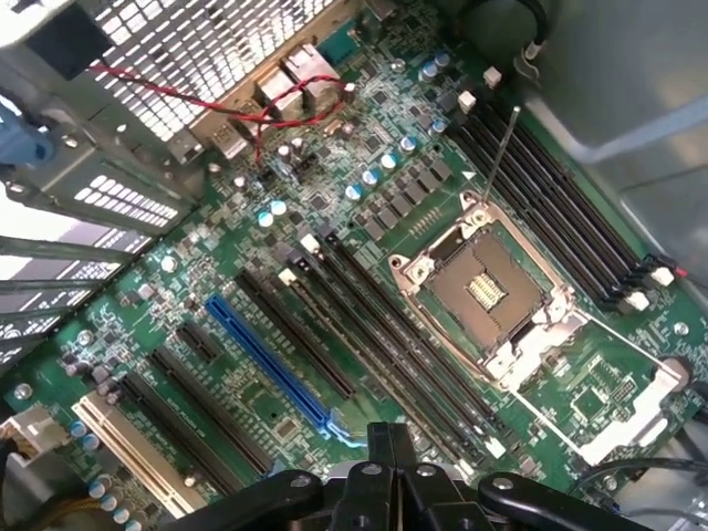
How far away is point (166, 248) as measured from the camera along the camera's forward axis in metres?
0.237

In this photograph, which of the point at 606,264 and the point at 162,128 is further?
the point at 606,264

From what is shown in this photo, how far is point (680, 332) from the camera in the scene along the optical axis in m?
0.258

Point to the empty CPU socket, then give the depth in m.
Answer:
(486,290), 0.250 m

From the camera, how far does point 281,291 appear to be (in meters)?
0.242

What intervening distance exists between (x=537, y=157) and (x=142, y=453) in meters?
0.269

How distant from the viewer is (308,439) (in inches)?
9.49

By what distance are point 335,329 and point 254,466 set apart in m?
0.084

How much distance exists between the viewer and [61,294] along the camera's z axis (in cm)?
20.3

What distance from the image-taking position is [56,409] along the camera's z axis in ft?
0.753

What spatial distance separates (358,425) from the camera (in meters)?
0.244

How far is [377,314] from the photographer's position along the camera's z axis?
0.791ft

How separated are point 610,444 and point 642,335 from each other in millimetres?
87

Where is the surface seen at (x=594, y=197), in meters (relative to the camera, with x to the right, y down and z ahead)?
(0.143, -0.044, 0.257)

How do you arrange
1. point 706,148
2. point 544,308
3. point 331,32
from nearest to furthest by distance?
point 706,148
point 331,32
point 544,308

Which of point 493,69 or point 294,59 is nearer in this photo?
point 294,59

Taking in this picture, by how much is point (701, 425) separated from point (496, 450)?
0.151 metres

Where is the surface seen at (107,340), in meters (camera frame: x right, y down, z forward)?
(-0.132, 0.037, 0.233)
